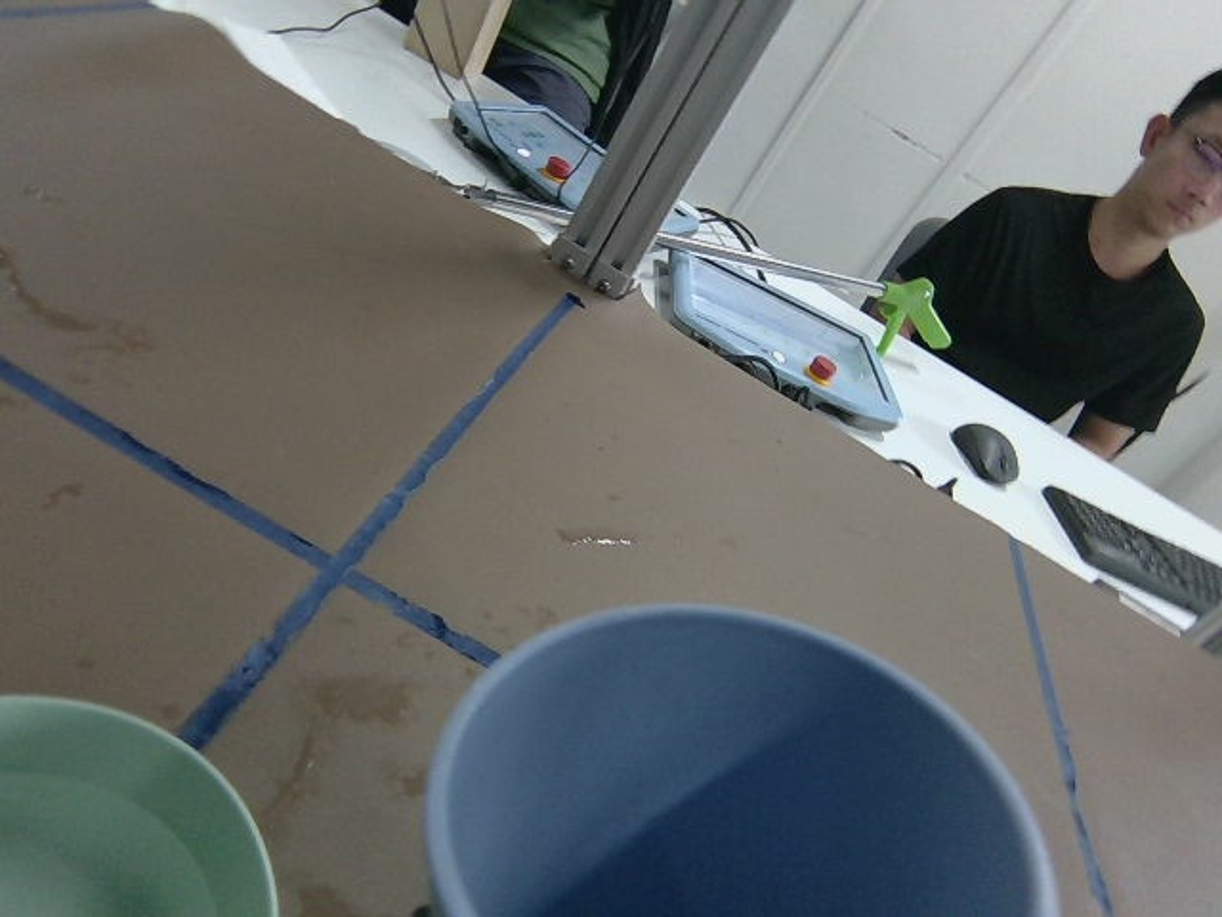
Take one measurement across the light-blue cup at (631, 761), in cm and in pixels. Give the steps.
Real size ≈ 9.6 cm
Endpoints: (434, 761), (999, 761)
Apparent size = 999 - 434 = 565 px
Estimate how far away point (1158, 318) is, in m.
1.455
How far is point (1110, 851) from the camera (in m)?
0.466
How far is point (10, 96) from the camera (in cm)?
50.0
